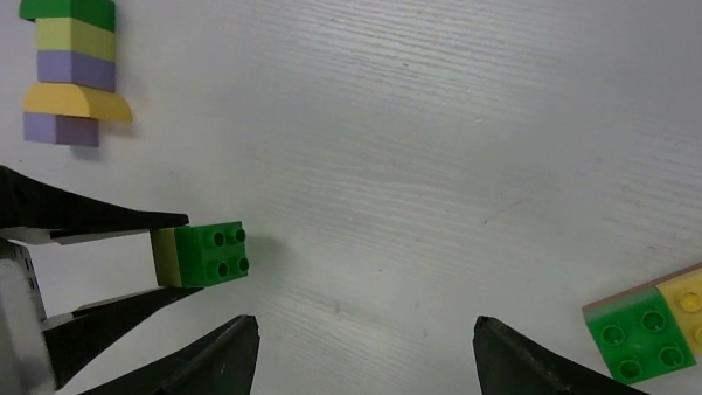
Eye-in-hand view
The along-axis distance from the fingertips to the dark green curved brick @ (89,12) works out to 22 centimeters.
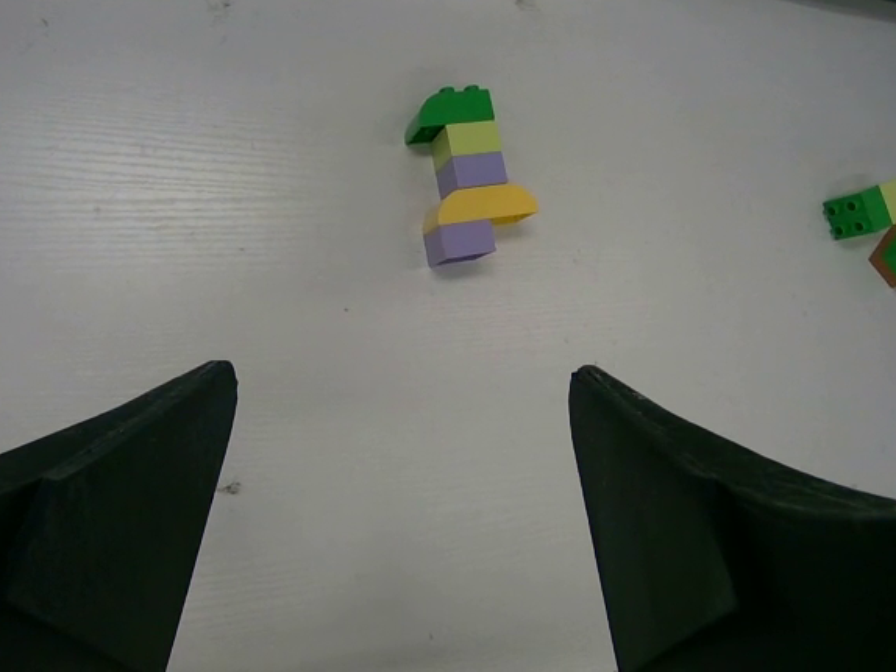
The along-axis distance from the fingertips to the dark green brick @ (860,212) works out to 25 centimeters.
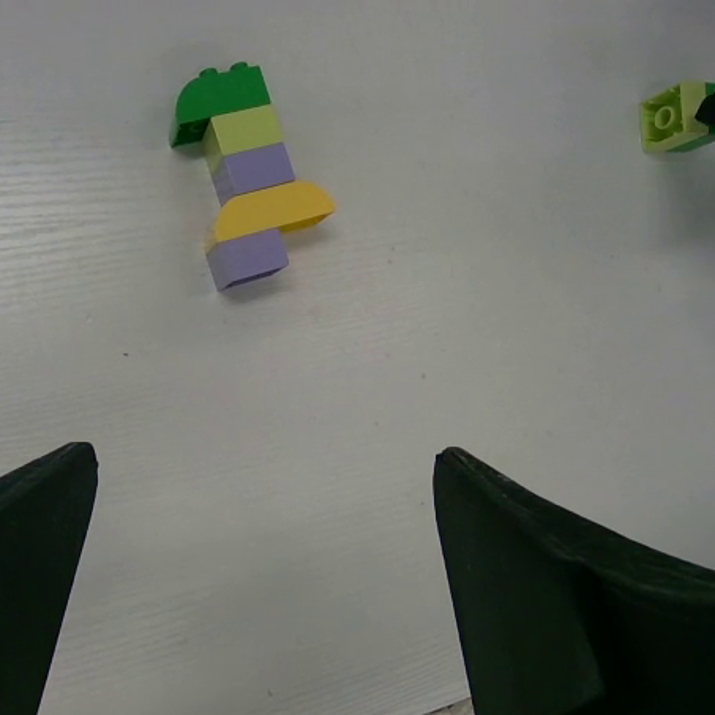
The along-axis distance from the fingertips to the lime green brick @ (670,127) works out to 28 centimeters.
